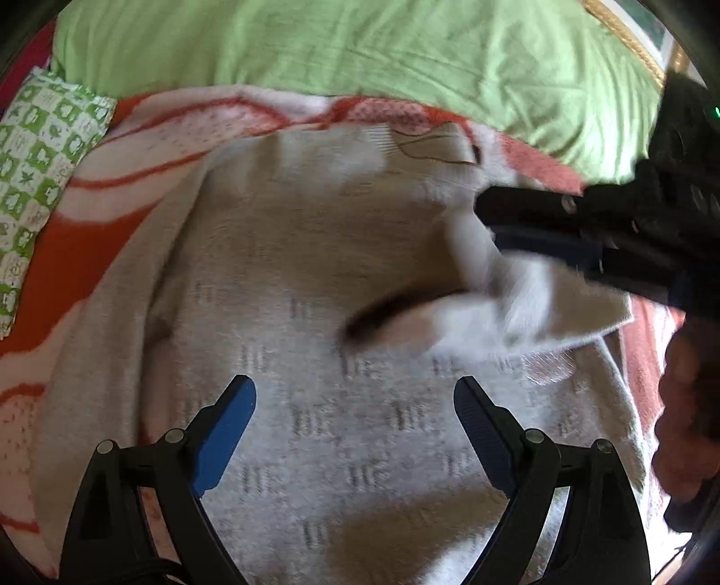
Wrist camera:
| the spot at <120, 336>/the spot at <267, 528> farther from lens | The spot at <120, 336> |
| direct distance the spot at <291, 104>–the spot at <314, 174> | 0.139 meters |
| the spot at <314, 174> depth from viewpoint | 0.213 meters |
| nearer of the spot at <238, 112> and the spot at <244, 465> | The spot at <244, 465> |
